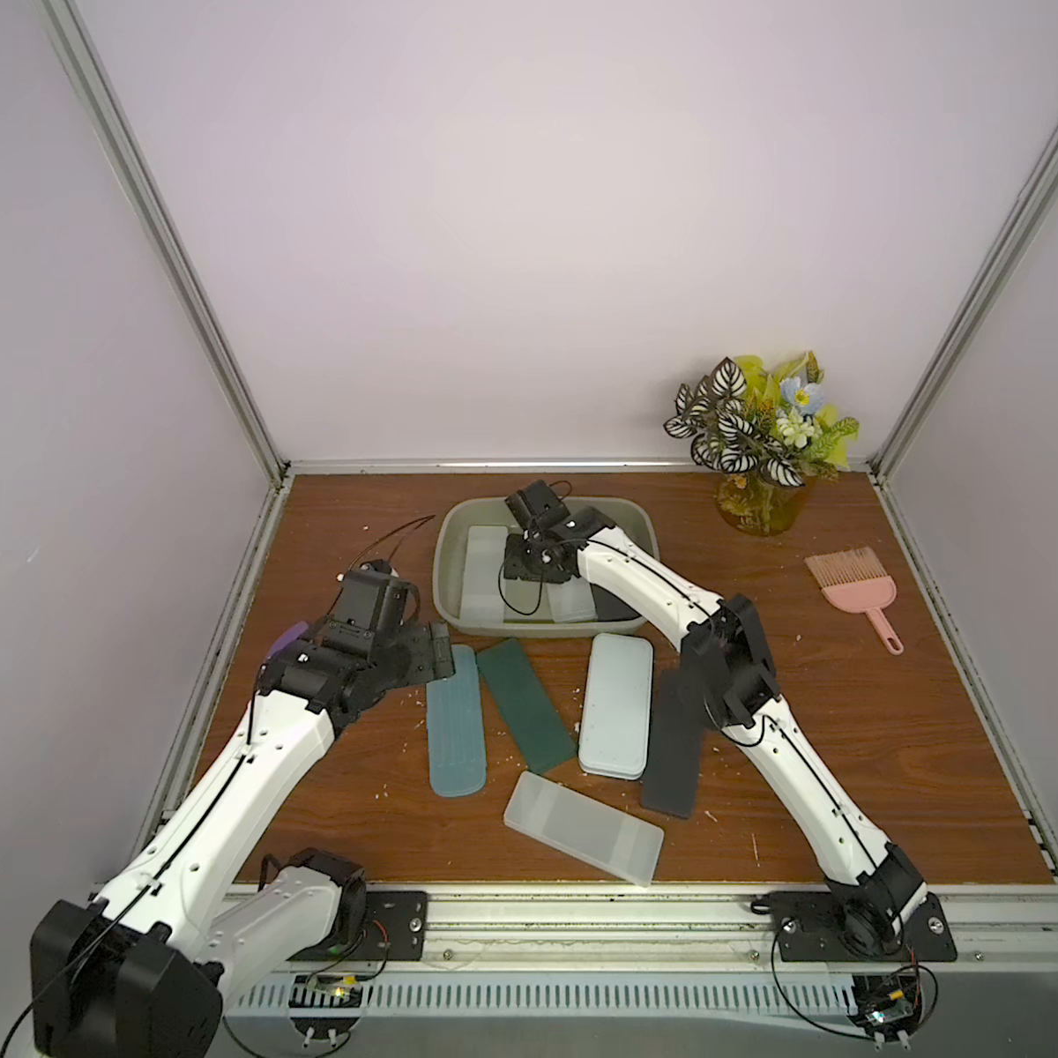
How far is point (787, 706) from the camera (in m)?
0.692
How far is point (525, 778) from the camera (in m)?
0.838
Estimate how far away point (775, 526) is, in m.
1.125
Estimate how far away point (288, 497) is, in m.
1.205
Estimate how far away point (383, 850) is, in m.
0.824
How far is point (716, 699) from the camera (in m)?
0.660
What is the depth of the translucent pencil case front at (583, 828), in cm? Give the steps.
Opposite edges: (507, 795), (659, 861)
Physical size ≈ 20.2 cm
Size in pixels = √((659 − 507)² + (861 − 795)²) = 166 px
Focal length ≈ 640 px
Depth = focal length × physical size / size in pixels = 640 × 20.2 / 166 = 77.9 cm
